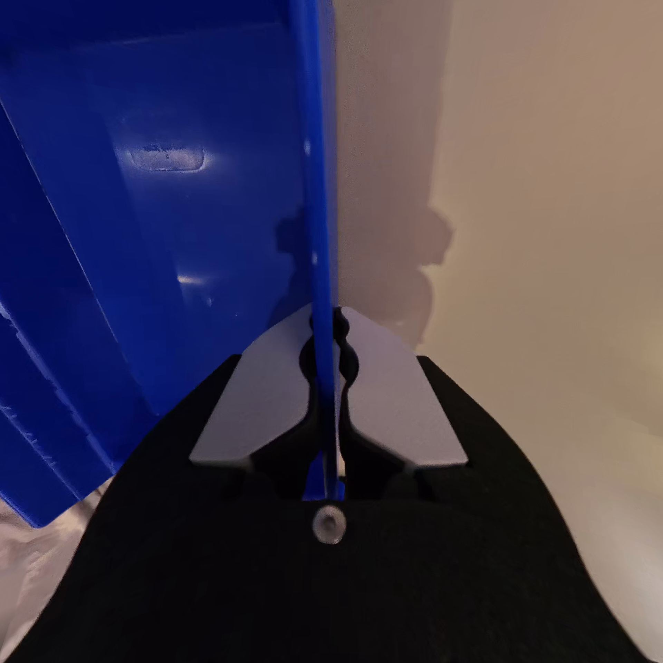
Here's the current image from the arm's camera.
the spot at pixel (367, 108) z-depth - 5.1in
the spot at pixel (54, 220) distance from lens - 7.0in
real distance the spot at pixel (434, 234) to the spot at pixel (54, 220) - 9.2in
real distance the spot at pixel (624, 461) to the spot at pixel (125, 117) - 15.2in
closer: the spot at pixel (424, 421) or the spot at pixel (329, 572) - the spot at pixel (329, 572)
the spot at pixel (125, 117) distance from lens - 5.7in
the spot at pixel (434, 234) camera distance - 6.0in
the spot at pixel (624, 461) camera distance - 8.0in
